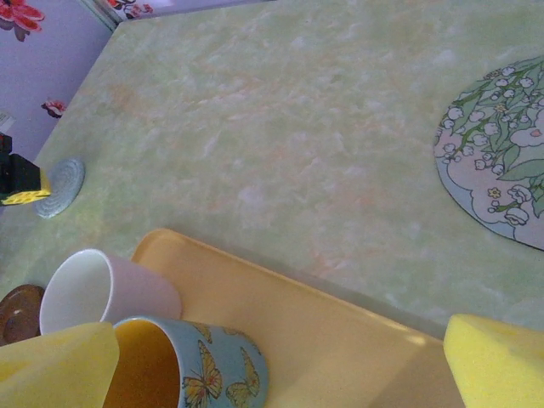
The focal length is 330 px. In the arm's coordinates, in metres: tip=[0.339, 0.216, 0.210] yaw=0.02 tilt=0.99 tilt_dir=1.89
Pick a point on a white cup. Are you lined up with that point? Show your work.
White cup: pixel (97, 286)
Spot straight below the gripper: (385, 361)
Error right in the picture ≈ -0.234 m
Error up in the picture ≈ 0.066 m
Picture right, in the arm's axes = (cos(yaw), sin(yaw)) = (cos(0.02), sin(0.02)) = (1.000, 0.020)
Picture up, in the arm's axes = (-sin(yaw), cos(yaw)) = (-0.020, 1.000)
Move = error right · picture right + error up · picture up = -0.234 · (1.000, 0.020) + 0.066 · (-0.020, 1.000) = (-0.235, 0.061) m
Target = tip + move = (0.339, 0.216) + (-0.235, 0.061) = (0.104, 0.277) m
Distance to move = √((-0.235)² + 0.061²) = 0.243 m
Lined up (within 0.02 m)? 0.243 ≥ 0.02, so no
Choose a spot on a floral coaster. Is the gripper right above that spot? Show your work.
Floral coaster: pixel (490, 133)
Spot straight below the gripper: (385, 361)
Error right in the picture ≈ 0.117 m
Error up in the picture ≈ 0.172 m
Picture right, in the arm's axes = (cos(yaw), sin(yaw)) = (cos(0.02), sin(0.02)) = (1.000, 0.020)
Picture up, in the arm's axes = (-sin(yaw), cos(yaw)) = (-0.020, 1.000)
Move = error right · picture right + error up · picture up = 0.117 · (1.000, 0.020) + 0.172 · (-0.020, 1.000) = (0.114, 0.174) m
Target = tip + move = (0.339, 0.216) + (0.114, 0.174) = (0.453, 0.390) m
Distance to move = √(0.114² + 0.174²) = 0.208 m
Lined up (within 0.02 m)? 0.208 ≥ 0.02, so no
